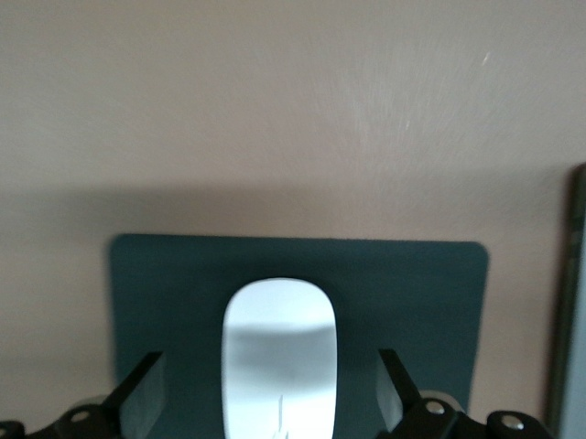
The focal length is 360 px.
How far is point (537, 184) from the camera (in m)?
0.19
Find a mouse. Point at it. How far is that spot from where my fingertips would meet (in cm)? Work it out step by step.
Where the fingertips would meet: pixel (273, 357), depth ≈ 16.4 cm
Mouse: pixel (279, 353), depth ≈ 18.0 cm
Ahead = object depth - fingertip depth = 18.0 - 16.4 = 1.6 cm
Right of the fingertips ≈ 0.2 cm
Down from the fingertips ≈ 0.4 cm
Straight-line distance = sqrt(ahead^2 + right^2 + down^2) = sqrt(1.6^2 + 0.2^2 + 0.4^2) = 1.7 cm
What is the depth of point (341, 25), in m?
0.17
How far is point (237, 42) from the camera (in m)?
0.17
